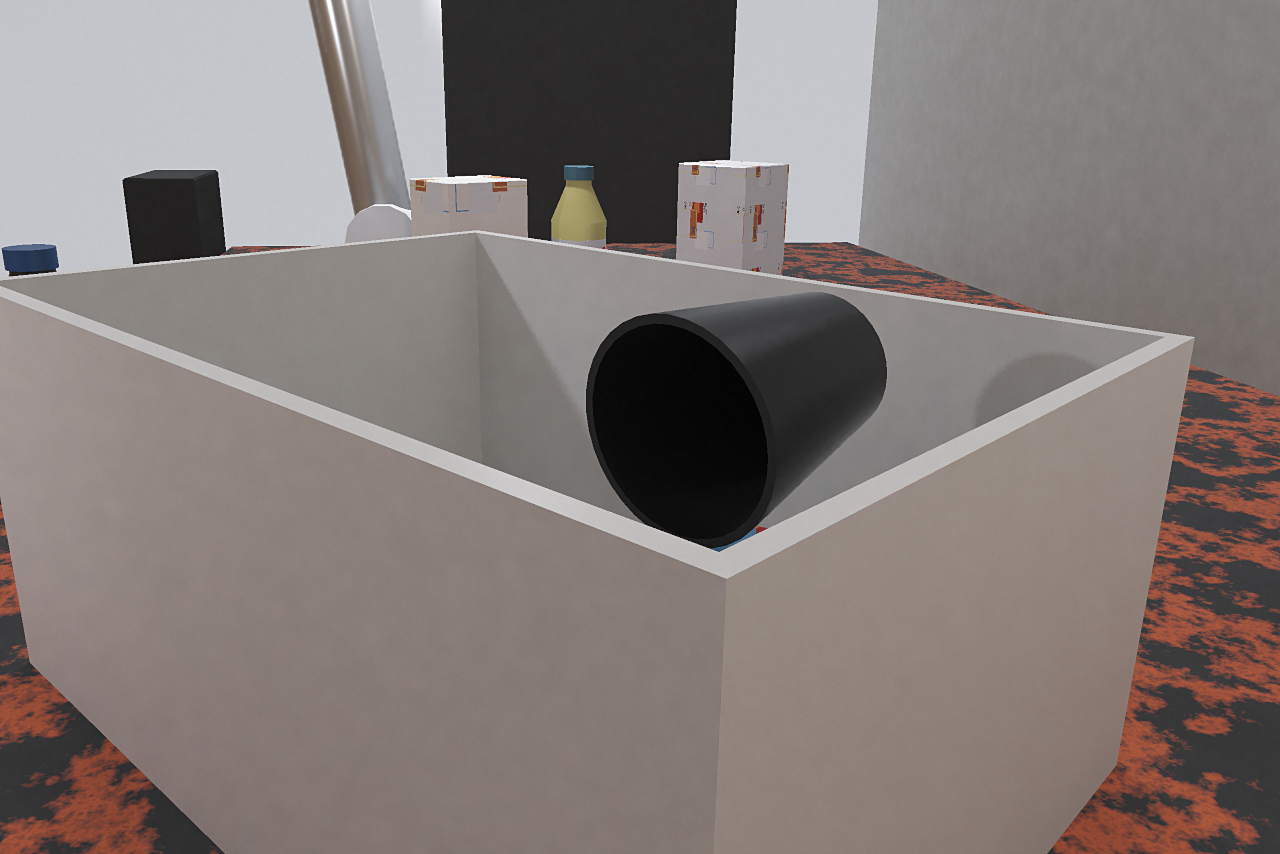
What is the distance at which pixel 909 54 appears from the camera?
4.853 metres

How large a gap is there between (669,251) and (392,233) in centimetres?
79.0

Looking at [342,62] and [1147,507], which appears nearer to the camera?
[1147,507]

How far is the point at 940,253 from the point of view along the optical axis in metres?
4.639

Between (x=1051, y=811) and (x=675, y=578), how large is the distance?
0.240 metres

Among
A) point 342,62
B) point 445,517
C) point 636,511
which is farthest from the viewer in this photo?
point 342,62

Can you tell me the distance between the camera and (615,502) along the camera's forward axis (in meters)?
0.554

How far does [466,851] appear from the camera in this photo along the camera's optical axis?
24.2 centimetres

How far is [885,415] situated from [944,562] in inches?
8.04

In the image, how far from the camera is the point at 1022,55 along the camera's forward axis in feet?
12.932

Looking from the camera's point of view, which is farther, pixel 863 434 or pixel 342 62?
pixel 342 62

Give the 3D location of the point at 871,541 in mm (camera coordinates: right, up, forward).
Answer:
(45, -23, 204)

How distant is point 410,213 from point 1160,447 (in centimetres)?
81.7

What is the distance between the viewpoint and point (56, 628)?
42.3cm

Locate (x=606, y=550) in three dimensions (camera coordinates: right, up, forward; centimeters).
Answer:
(-0.6, -2.2, 18.7)

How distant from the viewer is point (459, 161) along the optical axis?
2.148m

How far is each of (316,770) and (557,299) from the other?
313mm

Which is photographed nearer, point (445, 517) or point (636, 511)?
point (445, 517)

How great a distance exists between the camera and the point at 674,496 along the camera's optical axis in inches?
13.23

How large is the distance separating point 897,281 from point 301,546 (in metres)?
1.327

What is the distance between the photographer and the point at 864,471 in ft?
1.459

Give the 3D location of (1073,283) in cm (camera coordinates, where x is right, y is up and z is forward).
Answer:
(153.8, 50.9, 368.8)

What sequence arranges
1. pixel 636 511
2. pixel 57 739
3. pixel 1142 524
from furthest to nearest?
pixel 57 739 → pixel 1142 524 → pixel 636 511
